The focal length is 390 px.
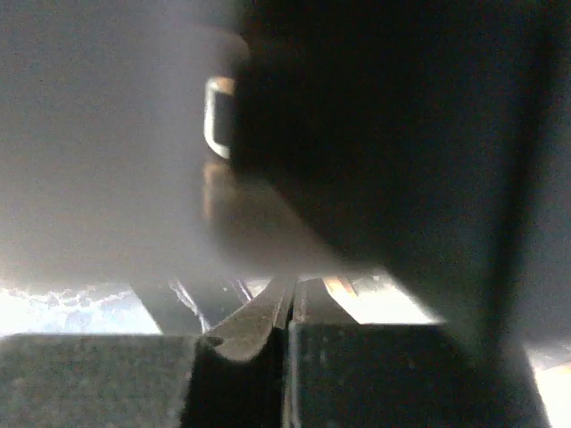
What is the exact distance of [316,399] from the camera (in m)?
0.030

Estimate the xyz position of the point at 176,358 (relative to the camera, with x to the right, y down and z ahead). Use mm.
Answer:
(-9, 12, 33)

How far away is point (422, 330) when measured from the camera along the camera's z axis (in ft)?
0.110

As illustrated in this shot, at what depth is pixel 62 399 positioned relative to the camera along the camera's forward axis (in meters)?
0.031

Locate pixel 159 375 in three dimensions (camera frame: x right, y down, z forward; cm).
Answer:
(-1.0, 1.3, 3.2)

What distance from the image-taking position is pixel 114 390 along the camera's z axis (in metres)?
0.031

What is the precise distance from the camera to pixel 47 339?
0.112 feet

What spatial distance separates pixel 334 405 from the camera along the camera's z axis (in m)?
0.029

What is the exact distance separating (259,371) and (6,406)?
25mm

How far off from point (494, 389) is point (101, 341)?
3.3cm

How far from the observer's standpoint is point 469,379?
1.17 inches

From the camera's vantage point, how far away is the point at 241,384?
0.162 ft

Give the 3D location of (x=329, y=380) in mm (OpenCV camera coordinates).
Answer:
(4, 13, 30)

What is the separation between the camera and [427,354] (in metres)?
0.031
